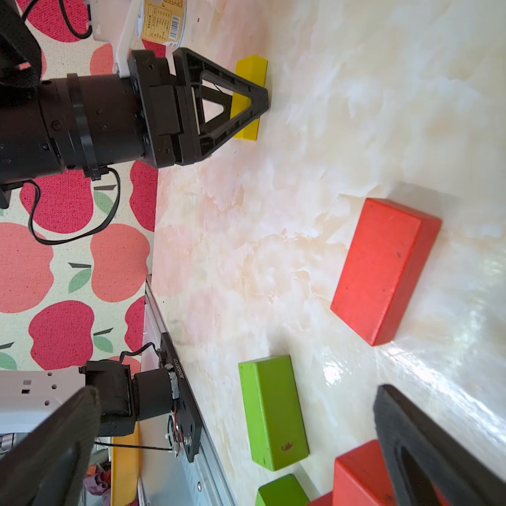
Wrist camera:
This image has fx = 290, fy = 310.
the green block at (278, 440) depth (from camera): 18.7 cm
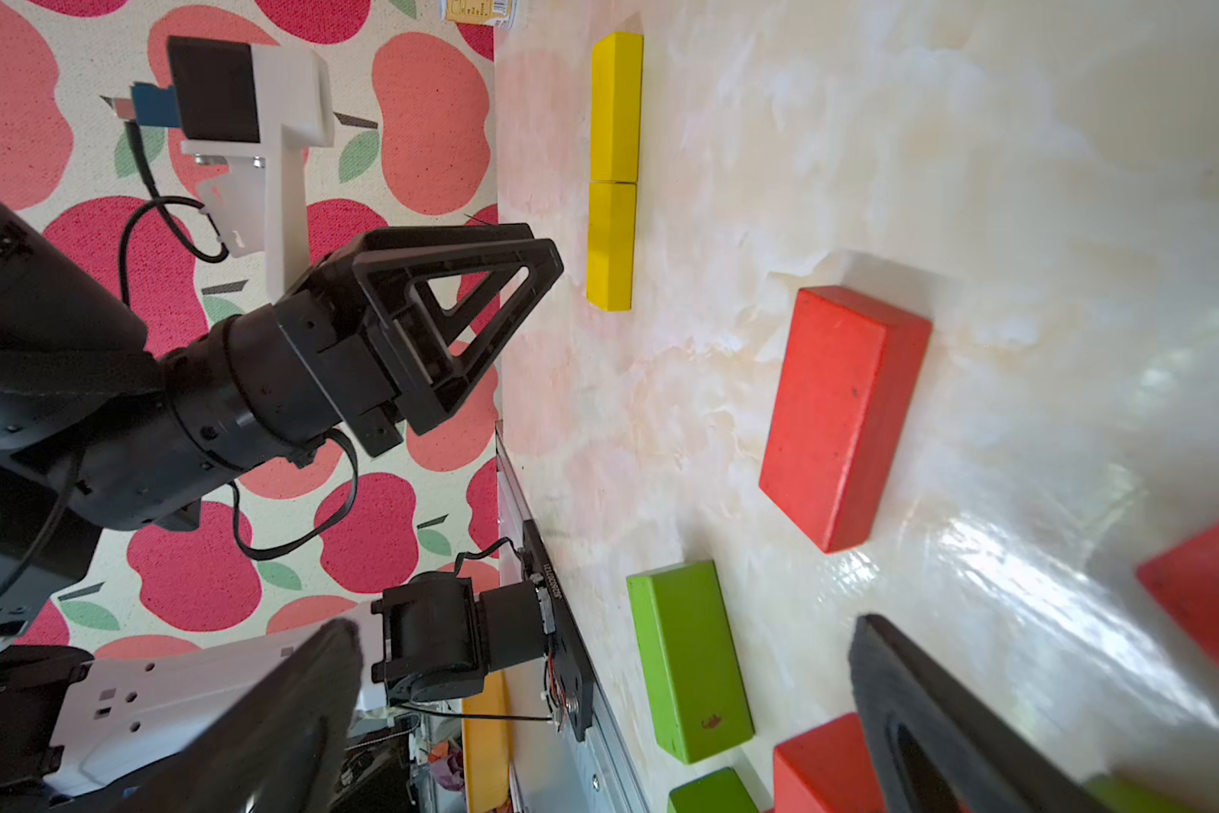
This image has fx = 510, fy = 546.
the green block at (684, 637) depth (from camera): 19.8 cm
